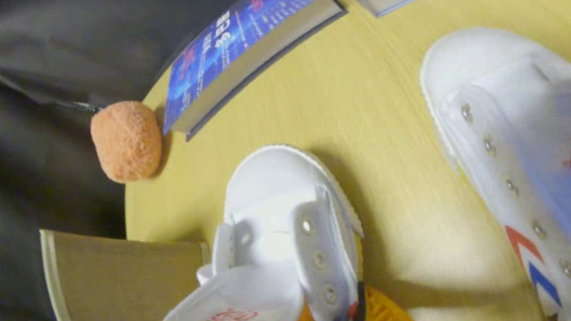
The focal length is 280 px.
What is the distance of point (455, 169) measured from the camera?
137mm

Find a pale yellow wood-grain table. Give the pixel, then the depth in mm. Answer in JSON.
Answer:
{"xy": [389, 118], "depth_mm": 174}

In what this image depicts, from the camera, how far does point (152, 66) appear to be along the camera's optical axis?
0.599 meters

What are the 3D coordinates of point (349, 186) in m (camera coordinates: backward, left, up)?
(-0.182, -0.043, -0.020)

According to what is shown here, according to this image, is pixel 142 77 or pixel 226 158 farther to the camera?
pixel 142 77

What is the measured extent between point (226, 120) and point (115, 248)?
0.188 meters

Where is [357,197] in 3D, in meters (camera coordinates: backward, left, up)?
(-0.177, -0.047, -0.028)

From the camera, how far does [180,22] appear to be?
51.9 centimetres

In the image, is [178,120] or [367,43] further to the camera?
[178,120]

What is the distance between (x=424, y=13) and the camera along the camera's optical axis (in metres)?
0.173

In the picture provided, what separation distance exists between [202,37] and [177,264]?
0.337 metres

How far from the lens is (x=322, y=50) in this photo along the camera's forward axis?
231 millimetres

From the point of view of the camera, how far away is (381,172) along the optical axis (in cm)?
16.9

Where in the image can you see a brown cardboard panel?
[124, 304]

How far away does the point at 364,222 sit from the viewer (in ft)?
0.554

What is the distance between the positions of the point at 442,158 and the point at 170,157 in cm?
35.2

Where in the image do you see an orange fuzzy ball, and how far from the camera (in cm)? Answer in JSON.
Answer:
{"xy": [127, 140], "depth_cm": 35.1}

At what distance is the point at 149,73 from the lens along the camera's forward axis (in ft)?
2.012

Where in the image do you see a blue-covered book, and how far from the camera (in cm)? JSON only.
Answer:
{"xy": [248, 47], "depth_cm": 25.1}

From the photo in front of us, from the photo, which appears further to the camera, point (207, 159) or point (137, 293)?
point (207, 159)

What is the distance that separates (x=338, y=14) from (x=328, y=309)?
26.9cm
